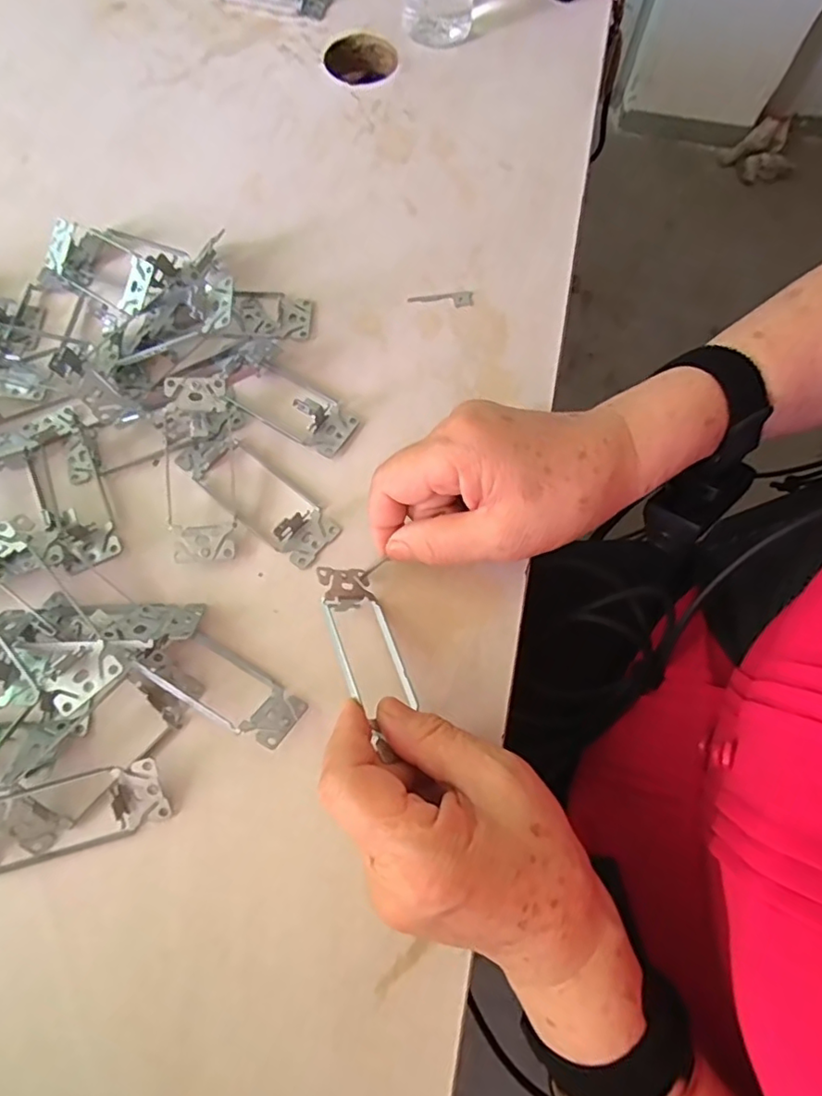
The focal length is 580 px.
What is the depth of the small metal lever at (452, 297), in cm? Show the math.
Edges: (407, 302), (473, 295)
Physical span ≈ 4.5 cm
Span in the image = √((473 - 407)² + (302 - 295)²) = 66 px
Depth = focal length · physical span / span in the image = 580 · 4.5 / 66 = 39.5 cm
